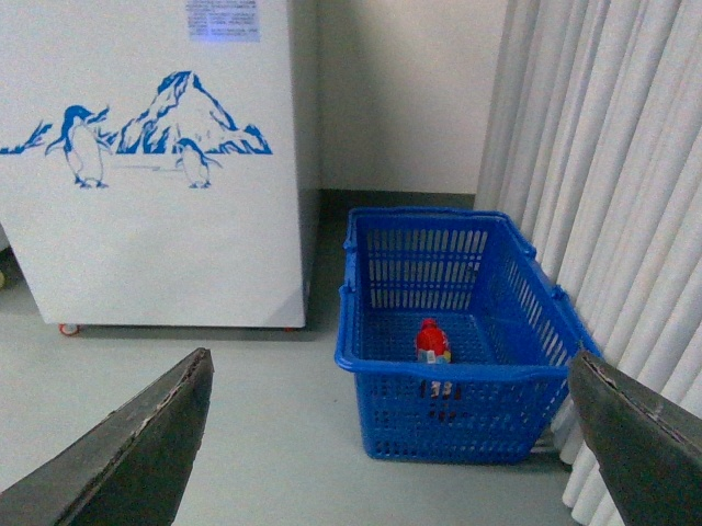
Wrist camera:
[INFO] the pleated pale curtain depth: 53.0cm
